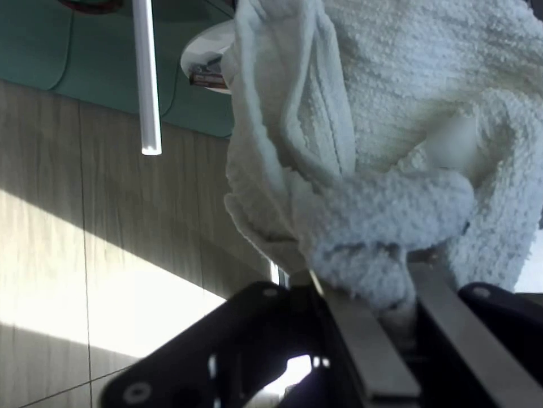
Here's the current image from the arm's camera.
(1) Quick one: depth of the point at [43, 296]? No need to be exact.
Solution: 2.15 m.
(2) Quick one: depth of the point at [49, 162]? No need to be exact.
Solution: 2.25 m.
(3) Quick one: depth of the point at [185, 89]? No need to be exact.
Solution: 2.83 m.
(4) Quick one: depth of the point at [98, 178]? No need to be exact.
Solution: 2.49 m.
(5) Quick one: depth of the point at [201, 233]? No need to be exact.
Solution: 3.21 m.
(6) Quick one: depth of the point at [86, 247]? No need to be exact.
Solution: 2.38 m.
